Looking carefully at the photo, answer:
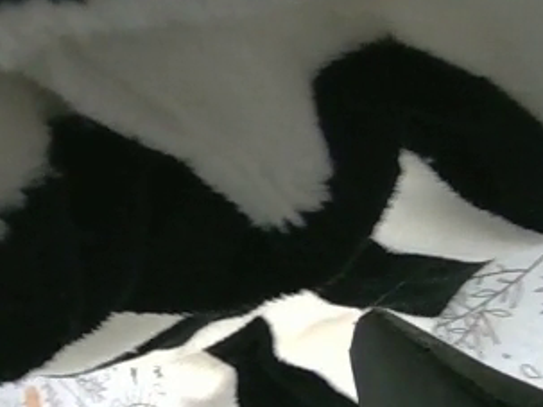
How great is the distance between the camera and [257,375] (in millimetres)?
317

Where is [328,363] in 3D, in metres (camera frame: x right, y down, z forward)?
(0.019, 0.057, 0.281)

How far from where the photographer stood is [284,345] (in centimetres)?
29.5

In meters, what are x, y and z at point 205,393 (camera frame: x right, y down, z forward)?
(-0.031, 0.087, 0.353)

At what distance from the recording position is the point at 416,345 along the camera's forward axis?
0.12 meters

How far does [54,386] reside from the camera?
0.47 m

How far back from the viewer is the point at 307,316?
275mm

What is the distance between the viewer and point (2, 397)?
1.699 ft

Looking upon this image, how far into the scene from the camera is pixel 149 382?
392 millimetres

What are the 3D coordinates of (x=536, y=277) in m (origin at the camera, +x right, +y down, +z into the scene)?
(0.078, 0.023, 0.248)

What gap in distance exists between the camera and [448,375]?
110 mm

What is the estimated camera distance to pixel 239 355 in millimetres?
326
